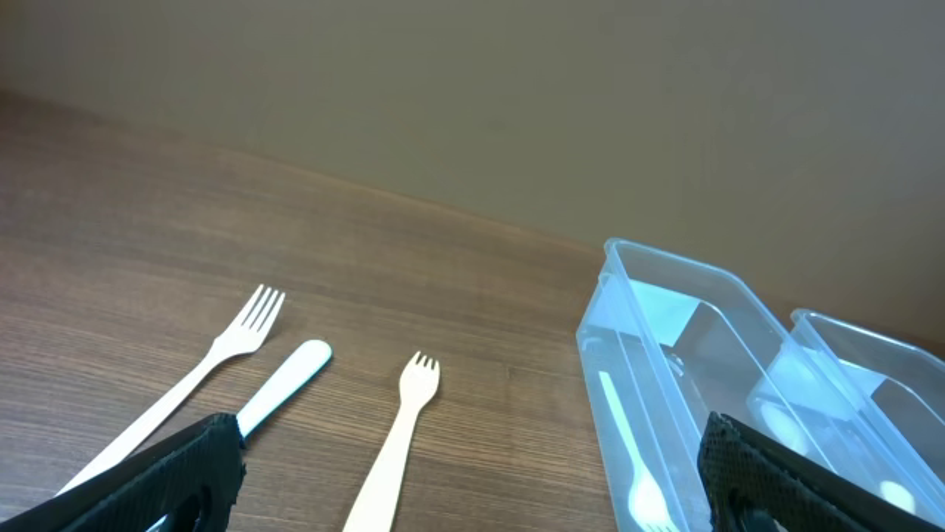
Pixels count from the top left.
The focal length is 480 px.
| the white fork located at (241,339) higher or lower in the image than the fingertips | higher |
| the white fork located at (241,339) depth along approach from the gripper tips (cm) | 20.3 |
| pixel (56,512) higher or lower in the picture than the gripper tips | lower |
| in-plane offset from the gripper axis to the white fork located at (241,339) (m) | 0.159 left; 0.117 down |
